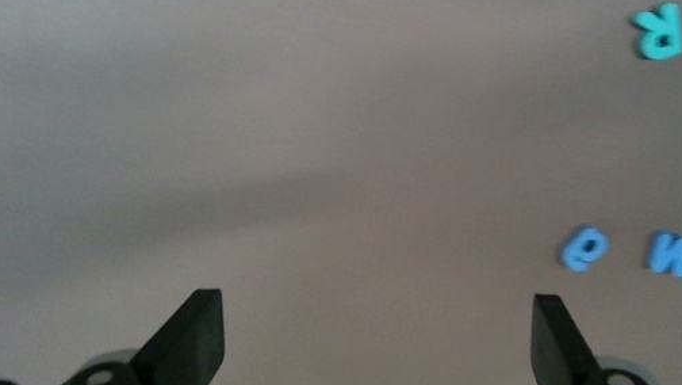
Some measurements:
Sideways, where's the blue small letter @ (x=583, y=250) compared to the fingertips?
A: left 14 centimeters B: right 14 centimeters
B
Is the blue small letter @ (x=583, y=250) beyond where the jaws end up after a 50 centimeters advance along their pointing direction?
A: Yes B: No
B
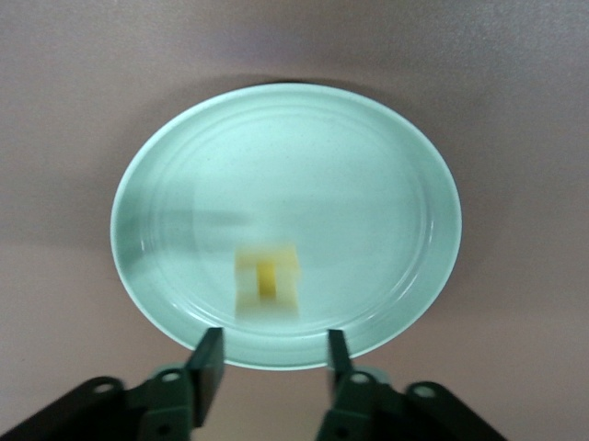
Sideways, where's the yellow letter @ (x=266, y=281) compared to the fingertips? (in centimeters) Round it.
left 1 centimeter
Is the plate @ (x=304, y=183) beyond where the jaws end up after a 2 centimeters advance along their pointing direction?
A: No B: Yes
B
